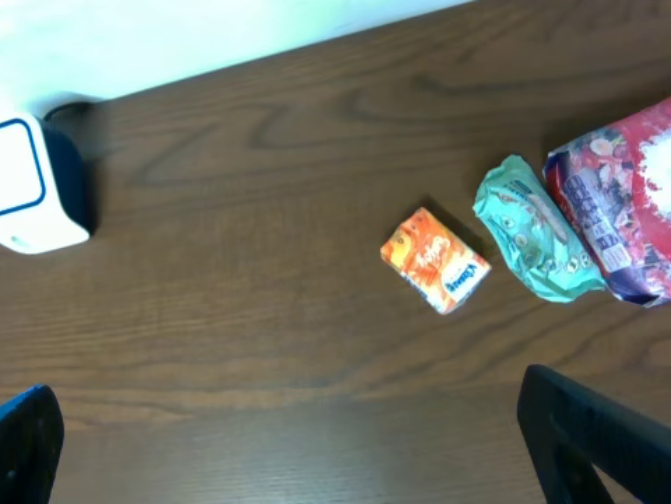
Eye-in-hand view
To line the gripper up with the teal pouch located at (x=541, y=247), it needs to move 19.7 centimeters right.
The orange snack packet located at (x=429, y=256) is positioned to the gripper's right.
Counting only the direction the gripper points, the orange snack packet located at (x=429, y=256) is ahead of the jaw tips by 25.7 centimeters.
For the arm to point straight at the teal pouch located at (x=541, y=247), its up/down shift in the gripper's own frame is 6.8 centimeters down.
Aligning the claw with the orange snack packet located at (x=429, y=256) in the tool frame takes 11.9 centimeters right and 8.4 centimeters down.
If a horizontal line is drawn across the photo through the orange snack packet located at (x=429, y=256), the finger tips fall below it.
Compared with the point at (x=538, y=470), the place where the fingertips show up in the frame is higher.
